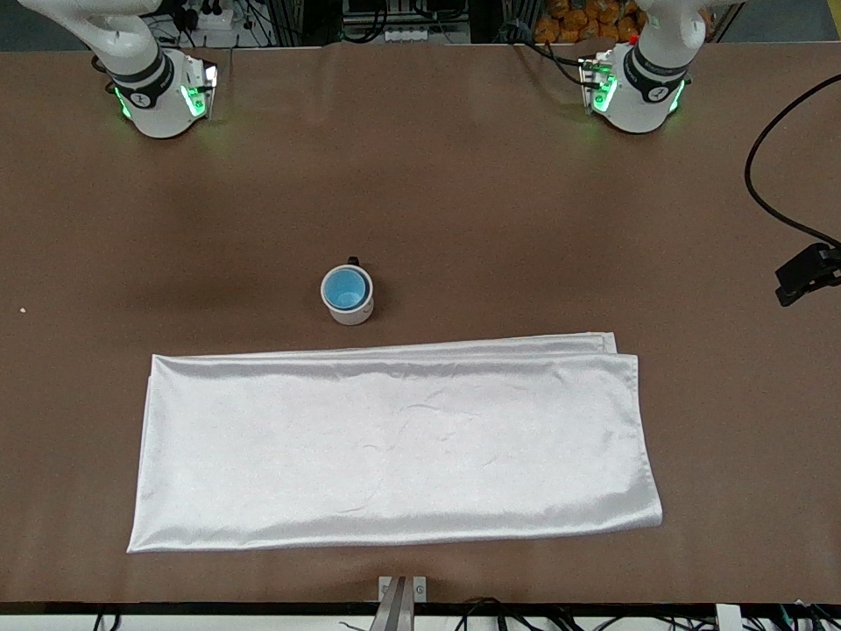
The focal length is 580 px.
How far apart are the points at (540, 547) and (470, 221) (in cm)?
63.1
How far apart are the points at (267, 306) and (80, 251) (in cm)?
41.7
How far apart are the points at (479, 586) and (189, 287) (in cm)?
77.9
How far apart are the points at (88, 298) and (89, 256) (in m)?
0.095
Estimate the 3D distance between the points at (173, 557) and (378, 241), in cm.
68.9
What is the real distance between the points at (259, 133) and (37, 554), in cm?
91.9
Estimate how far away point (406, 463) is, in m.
1.024
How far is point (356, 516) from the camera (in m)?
0.996
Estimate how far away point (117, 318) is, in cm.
114.0
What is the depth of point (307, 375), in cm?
107.5
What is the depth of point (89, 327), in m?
1.136
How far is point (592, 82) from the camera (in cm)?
128.8
